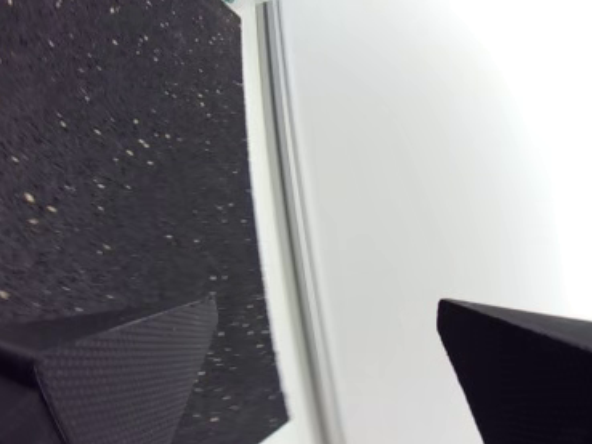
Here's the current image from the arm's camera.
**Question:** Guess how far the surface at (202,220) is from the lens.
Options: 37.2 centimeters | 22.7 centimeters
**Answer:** 37.2 centimeters

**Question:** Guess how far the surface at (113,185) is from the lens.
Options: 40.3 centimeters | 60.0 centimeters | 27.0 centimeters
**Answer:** 27.0 centimeters

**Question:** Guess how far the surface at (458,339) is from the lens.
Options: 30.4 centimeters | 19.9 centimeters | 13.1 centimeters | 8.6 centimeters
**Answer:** 8.6 centimeters

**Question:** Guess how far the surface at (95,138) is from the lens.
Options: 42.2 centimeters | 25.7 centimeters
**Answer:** 25.7 centimeters

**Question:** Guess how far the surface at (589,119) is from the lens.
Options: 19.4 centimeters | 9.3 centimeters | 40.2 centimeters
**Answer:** 40.2 centimeters

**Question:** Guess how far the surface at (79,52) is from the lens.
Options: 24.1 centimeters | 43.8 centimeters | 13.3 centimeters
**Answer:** 24.1 centimeters

